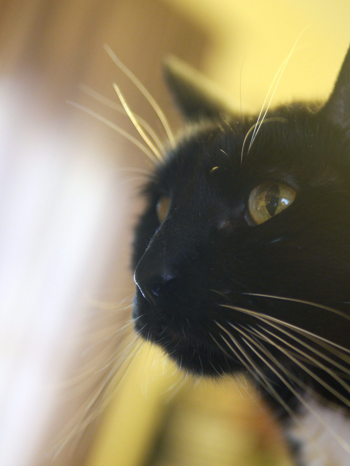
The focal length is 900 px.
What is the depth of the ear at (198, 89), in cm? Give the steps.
Opposite edges: (167, 56), (221, 119)
Real size: about 3.3 cm
Size in the image = sqrt((221 - 167)^2 + (119 - 56)^2) = 83 px
Depth = focal length * real size / size in the image = 900 * 3.3 / 83 = 35.8 cm
